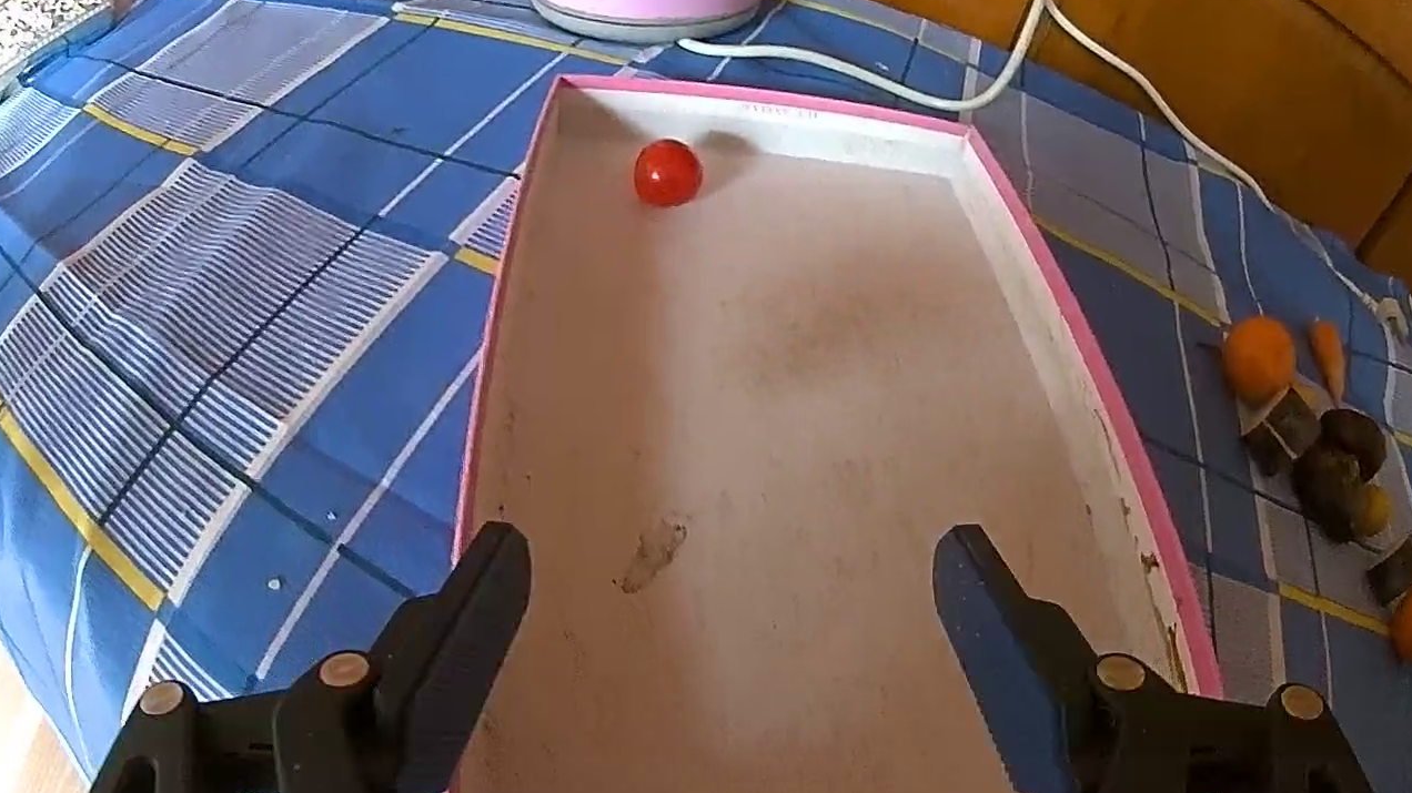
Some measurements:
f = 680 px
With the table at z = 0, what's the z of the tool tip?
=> 47mm
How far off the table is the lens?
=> 167mm
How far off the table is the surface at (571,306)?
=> 0mm
